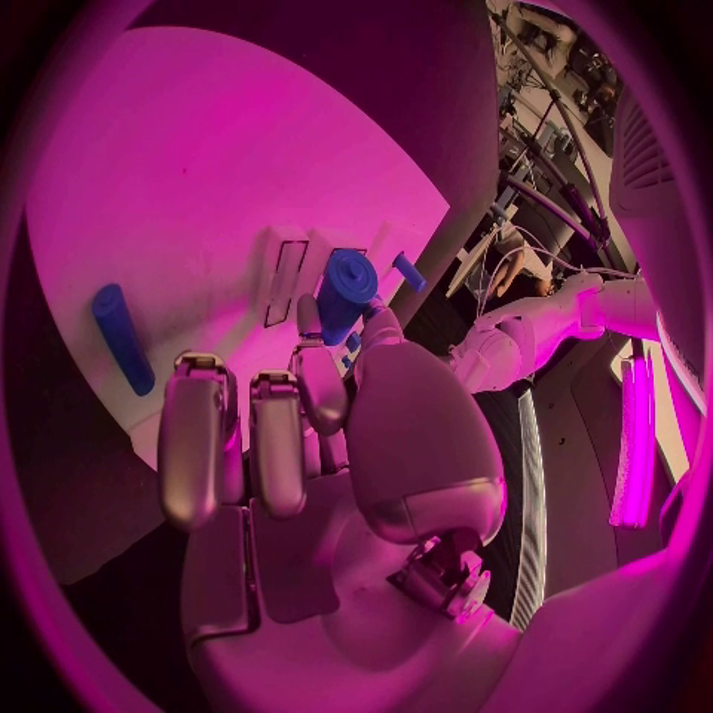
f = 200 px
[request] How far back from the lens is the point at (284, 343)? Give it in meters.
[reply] Close to 0.187 m.
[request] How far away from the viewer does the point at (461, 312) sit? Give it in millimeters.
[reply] It's about 2372 mm away.
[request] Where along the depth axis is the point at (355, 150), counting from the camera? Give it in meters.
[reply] Close to 0.095 m.
